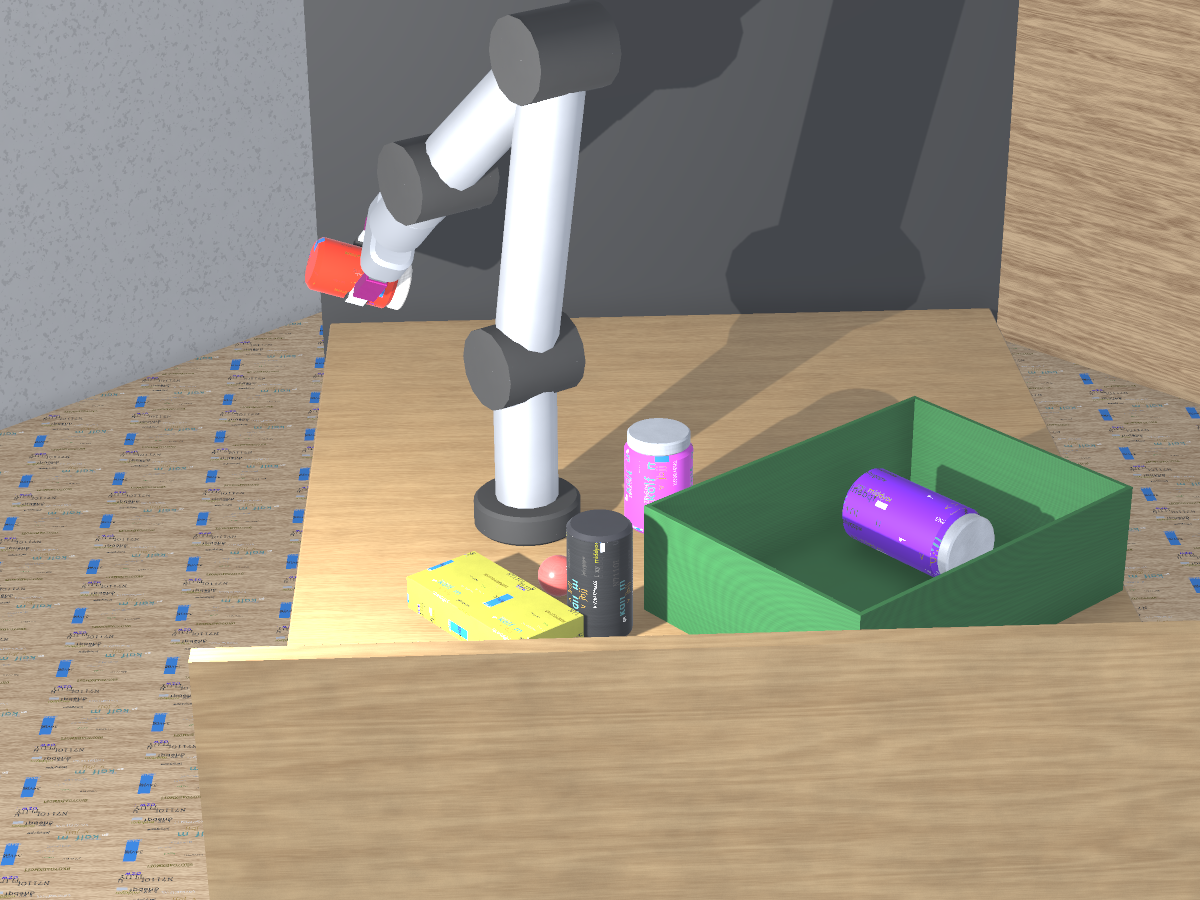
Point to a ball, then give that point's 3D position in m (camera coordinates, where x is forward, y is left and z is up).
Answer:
[554, 575], at (2.557, 0.047, -0.129)

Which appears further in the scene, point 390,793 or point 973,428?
point 973,428

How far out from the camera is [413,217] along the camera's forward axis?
260.2 centimetres

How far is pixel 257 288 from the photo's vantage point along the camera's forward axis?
18.127 ft

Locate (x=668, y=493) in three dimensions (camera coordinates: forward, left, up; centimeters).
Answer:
(267.6, -7.4, -4.7)

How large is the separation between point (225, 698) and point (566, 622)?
68.5cm

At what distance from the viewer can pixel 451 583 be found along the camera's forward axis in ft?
8.308

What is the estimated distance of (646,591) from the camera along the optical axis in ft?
8.347

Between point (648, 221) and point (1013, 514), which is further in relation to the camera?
point (648, 221)

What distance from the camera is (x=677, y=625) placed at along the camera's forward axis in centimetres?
252.1

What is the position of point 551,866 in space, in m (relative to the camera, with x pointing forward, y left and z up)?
(1.897, 0.037, -0.318)

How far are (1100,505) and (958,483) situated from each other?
0.242 meters

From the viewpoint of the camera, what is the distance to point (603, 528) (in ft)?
8.056

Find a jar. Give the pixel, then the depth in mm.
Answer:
(914, 523), 2578 mm

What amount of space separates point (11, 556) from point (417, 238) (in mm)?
2156

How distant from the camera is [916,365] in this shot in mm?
3110

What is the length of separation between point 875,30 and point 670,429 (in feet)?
2.317

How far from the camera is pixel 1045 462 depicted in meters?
2.611

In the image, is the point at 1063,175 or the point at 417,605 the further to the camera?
the point at 1063,175
